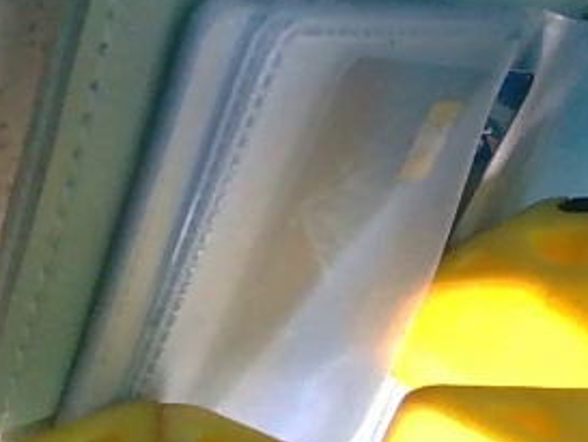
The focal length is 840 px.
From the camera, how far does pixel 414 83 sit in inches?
3.84

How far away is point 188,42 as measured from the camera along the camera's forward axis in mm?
71

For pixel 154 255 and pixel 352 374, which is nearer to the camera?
pixel 154 255

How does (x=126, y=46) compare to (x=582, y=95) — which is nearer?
(x=126, y=46)

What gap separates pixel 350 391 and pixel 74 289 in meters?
0.063

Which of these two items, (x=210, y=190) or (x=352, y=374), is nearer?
(x=210, y=190)

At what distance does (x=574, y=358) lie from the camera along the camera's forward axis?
0.134 m

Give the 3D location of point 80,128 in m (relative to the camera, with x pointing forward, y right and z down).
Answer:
(0.070, -0.018, -0.008)

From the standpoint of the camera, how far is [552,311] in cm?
13.1

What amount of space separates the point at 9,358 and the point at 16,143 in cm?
2.2

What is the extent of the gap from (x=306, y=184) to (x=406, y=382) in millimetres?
60

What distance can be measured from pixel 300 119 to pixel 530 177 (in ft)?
0.237

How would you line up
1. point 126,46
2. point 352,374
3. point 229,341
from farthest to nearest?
1. point 352,374
2. point 229,341
3. point 126,46

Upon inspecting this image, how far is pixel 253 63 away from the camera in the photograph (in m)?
0.075

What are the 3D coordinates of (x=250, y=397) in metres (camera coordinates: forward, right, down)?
(0.110, -0.006, 0.022)

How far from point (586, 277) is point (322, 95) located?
0.063 m

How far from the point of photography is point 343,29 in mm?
82

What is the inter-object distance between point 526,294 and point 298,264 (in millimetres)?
45

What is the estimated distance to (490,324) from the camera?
0.436ft

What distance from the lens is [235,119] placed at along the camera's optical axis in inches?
3.03

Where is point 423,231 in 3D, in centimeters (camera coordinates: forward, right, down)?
(12.1, 1.7, 0.1)

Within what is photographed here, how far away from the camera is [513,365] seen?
0.443 ft

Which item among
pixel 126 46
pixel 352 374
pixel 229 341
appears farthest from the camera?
pixel 352 374
